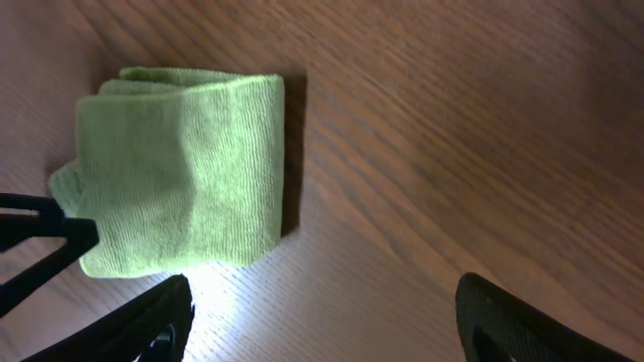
Measure how far the cloth seen at 173,177 is from the gripper's fingertips. I need it in centimeters. Number only.
16.6
